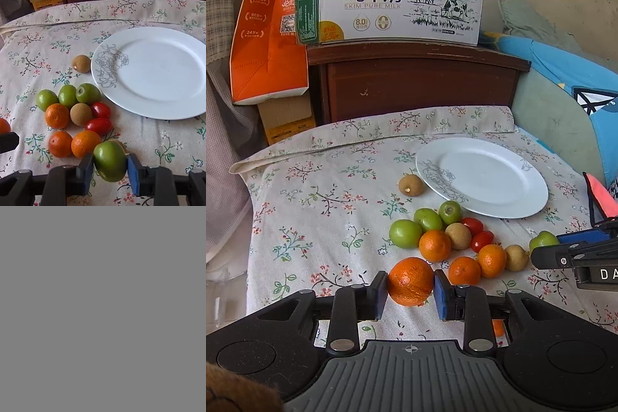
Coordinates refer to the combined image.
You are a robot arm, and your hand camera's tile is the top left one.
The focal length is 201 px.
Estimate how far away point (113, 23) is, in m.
0.39
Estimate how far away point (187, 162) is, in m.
0.21
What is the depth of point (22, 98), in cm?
28.7
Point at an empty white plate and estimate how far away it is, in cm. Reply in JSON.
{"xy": [165, 101], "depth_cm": 25.3}
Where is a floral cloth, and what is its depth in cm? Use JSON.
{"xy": [178, 144], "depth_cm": 22.3}
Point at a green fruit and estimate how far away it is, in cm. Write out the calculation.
Location: (110, 161)
Opposite edges: (107, 140), (113, 182)
Size in pixels = √((113 − 107)² + (182 − 140)²) = 42 px
Real size ≈ 3.1 cm
Distance = focal length × real size ÷ size in pixels = 201 × 3.1 ÷ 42 = 14.8 cm
